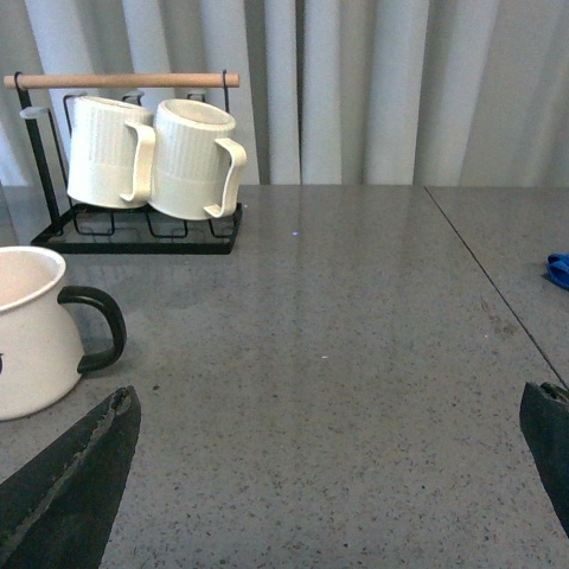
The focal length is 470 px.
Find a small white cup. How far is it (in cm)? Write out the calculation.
Position in the image: (113, 133)
Endpoints: (107, 206), (116, 101)
Size in pixels = √((116 − 107)² + (206 − 101)²) = 105 px
Real size ≈ 10.0 cm
Distance from the camera = focal length × real size ÷ size in pixels = 470 × 10.0 ÷ 105 = 44.8 cm
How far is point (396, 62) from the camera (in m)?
0.645
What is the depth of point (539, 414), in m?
0.093
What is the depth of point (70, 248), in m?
0.526
